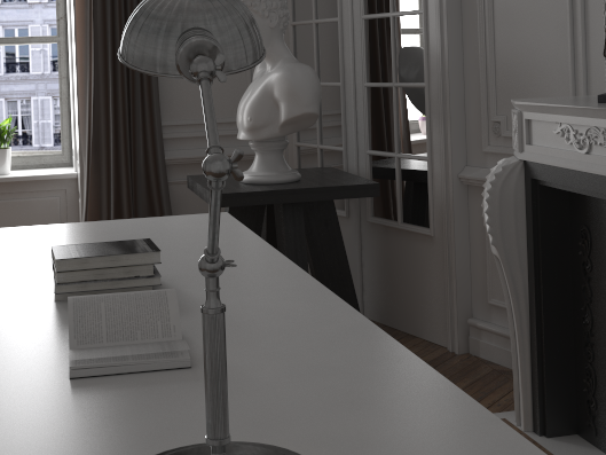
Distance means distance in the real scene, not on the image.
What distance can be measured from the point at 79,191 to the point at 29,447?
14.0 feet

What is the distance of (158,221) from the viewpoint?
3.66 m

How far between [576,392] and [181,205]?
109 inches

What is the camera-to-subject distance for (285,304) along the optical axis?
2417mm

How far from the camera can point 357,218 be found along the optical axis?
516 centimetres

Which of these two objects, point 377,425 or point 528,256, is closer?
point 377,425

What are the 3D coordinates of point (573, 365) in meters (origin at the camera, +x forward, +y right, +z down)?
(3.60, 0.92, 0.46)

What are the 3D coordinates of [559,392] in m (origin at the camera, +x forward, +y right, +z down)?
(3.61, 0.87, 0.55)

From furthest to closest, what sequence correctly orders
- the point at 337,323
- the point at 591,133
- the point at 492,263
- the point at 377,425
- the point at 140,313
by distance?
the point at 492,263 > the point at 591,133 > the point at 337,323 > the point at 140,313 > the point at 377,425

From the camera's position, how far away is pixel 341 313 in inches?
91.4

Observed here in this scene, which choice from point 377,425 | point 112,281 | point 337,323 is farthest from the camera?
point 112,281

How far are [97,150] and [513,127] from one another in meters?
2.64

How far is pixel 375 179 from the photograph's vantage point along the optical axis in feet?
16.4

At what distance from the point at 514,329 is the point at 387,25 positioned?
1.72 m

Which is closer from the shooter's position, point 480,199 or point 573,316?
point 573,316

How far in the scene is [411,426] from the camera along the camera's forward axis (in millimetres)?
1635

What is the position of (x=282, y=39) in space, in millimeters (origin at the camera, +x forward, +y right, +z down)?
(4610, -93, -861)

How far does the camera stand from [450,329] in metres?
4.61

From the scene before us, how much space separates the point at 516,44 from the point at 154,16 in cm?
293

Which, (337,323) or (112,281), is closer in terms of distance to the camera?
(337,323)

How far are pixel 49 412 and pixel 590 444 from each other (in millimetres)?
2316

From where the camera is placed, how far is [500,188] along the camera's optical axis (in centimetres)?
354

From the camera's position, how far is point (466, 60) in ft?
14.4
